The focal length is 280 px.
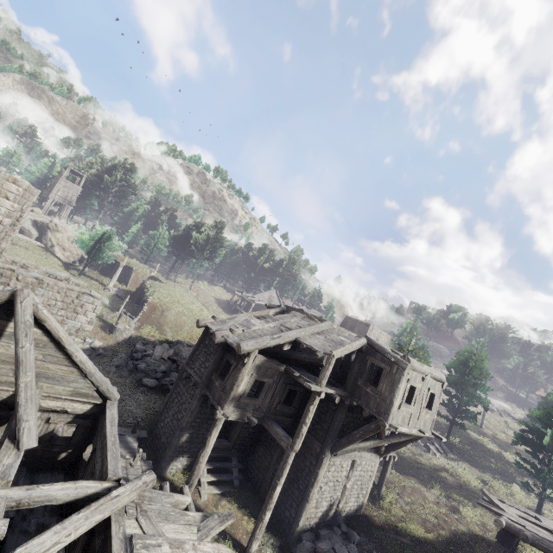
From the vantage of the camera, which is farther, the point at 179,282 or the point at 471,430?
the point at 179,282

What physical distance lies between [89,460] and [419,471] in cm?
2320

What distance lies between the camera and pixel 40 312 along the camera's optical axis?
9.32m

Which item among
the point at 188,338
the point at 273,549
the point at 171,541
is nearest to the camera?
the point at 171,541

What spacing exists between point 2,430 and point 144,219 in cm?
5775

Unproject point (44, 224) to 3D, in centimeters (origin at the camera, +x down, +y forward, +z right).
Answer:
(-729, 3856, -3236)

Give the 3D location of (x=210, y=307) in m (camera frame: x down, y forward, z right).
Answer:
(5.13, 46.28, -11.06)

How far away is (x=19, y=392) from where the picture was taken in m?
7.71

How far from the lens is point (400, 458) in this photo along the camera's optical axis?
2325 cm

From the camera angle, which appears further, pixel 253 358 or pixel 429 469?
pixel 429 469

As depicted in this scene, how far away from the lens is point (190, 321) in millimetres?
30078

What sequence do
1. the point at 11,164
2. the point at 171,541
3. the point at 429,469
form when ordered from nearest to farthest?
the point at 171,541 → the point at 429,469 → the point at 11,164

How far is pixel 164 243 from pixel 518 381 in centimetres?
9350

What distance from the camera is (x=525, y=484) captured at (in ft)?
66.8

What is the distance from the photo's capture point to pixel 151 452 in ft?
48.6

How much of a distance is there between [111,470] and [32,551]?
288cm

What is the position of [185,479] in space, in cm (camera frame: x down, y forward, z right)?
(1016, 1386, -457)

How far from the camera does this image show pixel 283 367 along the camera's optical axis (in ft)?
47.3

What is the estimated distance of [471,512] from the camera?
18.2 meters

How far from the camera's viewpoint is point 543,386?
6662cm

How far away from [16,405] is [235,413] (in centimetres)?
816

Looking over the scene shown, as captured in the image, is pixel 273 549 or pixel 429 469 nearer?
pixel 273 549

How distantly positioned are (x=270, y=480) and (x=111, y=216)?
8037 cm
